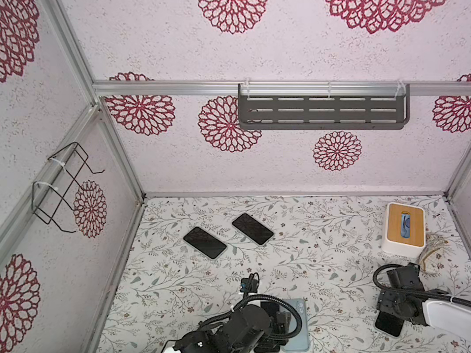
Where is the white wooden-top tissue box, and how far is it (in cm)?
(405, 224), 110.9 cm
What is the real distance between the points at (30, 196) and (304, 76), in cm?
74.4
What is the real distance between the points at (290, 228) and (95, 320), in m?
0.664
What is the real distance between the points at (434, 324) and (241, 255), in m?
0.610
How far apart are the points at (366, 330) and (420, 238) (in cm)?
34.8
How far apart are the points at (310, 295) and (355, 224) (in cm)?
33.2
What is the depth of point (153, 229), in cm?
113.5
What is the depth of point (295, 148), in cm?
113.2
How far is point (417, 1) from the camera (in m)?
0.794
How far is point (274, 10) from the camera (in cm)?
80.2
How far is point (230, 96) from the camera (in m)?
0.986
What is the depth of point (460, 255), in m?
1.079
